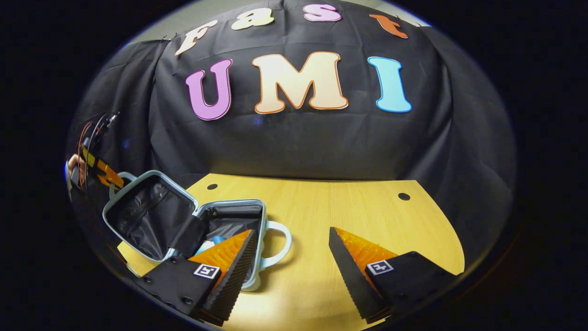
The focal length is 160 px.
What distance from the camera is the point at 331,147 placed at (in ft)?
1.96

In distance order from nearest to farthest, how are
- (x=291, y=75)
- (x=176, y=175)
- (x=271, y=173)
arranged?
(x=291, y=75), (x=271, y=173), (x=176, y=175)

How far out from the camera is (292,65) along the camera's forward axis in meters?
0.48

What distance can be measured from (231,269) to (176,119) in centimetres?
92.3

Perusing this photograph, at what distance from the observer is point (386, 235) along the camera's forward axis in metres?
0.34

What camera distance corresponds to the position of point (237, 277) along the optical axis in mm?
71

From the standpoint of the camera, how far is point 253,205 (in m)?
0.44

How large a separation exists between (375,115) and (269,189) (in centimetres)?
57.3

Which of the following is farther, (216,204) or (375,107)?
(375,107)

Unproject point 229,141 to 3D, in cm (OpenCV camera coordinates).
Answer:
(-30.3, -13.1, 65.2)

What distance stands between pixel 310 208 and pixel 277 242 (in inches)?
7.33

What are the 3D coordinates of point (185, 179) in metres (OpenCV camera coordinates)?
(-0.738, 0.103, 0.830)

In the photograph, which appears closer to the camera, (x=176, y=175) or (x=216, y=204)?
(x=216, y=204)

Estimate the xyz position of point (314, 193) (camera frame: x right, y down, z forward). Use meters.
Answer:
(0.083, 0.126, 0.596)

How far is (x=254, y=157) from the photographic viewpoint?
67.7 cm

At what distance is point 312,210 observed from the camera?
0.50m

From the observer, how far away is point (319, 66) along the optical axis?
1.533 ft

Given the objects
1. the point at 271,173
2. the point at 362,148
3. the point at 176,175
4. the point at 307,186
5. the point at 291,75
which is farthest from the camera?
the point at 176,175

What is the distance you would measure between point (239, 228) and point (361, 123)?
608 millimetres

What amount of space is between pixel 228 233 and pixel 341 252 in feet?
1.25

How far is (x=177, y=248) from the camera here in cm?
23.0

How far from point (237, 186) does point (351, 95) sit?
678 millimetres
